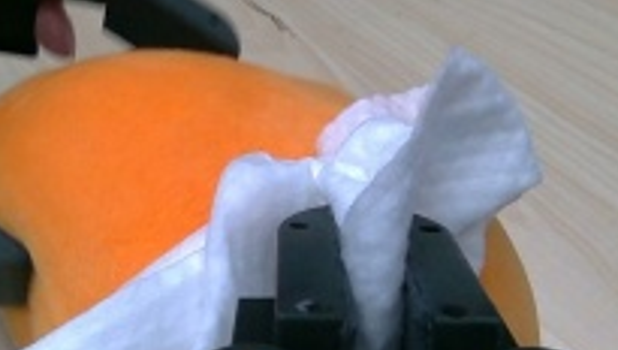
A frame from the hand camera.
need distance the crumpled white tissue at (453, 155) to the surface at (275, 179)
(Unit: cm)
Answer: The distance is about 3.2 cm.
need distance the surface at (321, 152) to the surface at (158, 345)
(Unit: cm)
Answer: The distance is about 4.6 cm.
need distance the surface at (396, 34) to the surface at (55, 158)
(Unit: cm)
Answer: The distance is about 25.4 cm.
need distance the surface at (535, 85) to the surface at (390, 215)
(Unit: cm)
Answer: The distance is about 23.9 cm.
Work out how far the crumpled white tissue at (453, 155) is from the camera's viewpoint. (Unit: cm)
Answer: About 11.2 cm.
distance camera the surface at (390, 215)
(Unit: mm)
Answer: Approximately 91 mm.
